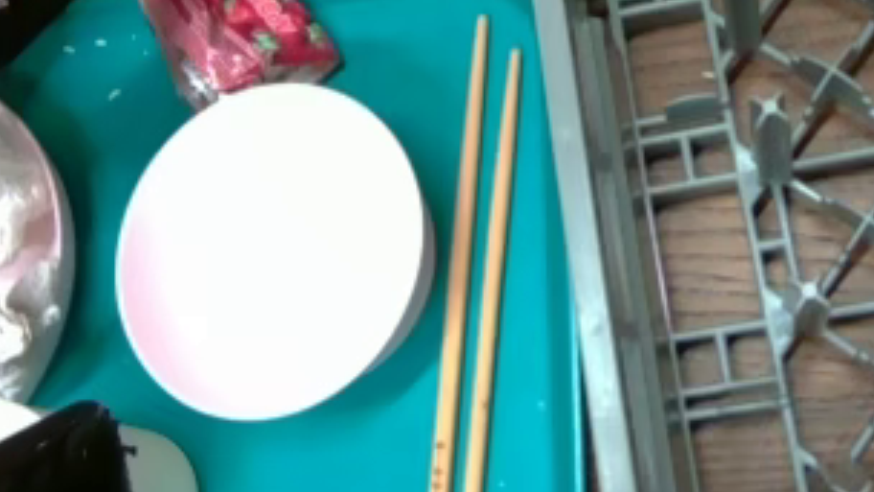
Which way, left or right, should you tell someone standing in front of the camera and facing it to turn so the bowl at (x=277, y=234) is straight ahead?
Right

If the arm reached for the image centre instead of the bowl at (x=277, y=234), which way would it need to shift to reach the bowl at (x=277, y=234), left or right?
Left

